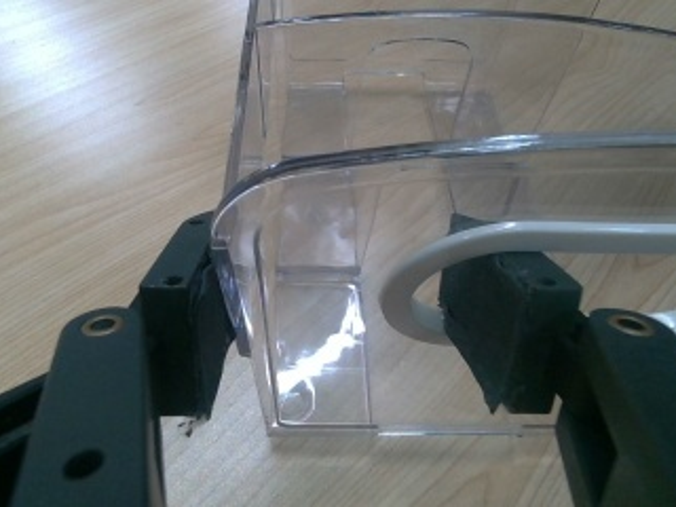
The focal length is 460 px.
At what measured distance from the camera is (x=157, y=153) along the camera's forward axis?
0.885ft

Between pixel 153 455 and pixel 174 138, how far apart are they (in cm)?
25.6

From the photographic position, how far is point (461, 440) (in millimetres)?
185

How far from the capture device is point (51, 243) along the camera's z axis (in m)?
0.225

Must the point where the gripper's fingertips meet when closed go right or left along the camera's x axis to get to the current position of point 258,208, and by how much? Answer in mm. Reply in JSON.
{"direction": "left", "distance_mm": 18}

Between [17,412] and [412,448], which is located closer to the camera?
[17,412]

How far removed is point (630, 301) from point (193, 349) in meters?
0.225

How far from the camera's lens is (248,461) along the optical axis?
0.174m

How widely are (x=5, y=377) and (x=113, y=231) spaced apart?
0.084m

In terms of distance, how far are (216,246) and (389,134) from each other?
0.698 ft

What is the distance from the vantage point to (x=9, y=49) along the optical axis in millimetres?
326

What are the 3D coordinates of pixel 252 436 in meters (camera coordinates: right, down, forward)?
(-0.034, 0.072, 0.179)

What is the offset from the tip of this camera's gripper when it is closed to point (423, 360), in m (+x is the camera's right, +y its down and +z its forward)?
(0.034, 0.045, 0.092)

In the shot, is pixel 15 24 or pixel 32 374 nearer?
pixel 32 374

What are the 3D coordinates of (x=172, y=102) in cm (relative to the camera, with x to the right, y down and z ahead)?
(-11.1, -10.1, 30.0)

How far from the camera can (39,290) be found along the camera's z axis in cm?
20.9

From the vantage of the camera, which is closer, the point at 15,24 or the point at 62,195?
the point at 62,195

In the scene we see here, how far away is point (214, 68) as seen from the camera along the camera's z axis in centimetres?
32.6

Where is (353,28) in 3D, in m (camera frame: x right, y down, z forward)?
(0.009, -0.137, 0.278)

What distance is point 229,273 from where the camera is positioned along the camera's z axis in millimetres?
91

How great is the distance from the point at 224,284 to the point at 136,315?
0.020 m

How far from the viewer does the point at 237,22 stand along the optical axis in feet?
1.203

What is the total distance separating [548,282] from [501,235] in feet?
0.038

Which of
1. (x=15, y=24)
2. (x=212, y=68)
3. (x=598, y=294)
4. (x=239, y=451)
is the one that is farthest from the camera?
(x=15, y=24)

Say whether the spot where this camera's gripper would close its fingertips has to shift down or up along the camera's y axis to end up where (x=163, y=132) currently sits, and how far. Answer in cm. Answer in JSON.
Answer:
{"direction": "up", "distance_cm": 7.8}

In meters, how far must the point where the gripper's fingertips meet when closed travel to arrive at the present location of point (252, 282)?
0.028

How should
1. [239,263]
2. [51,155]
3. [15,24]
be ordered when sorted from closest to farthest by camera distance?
[239,263]
[51,155]
[15,24]
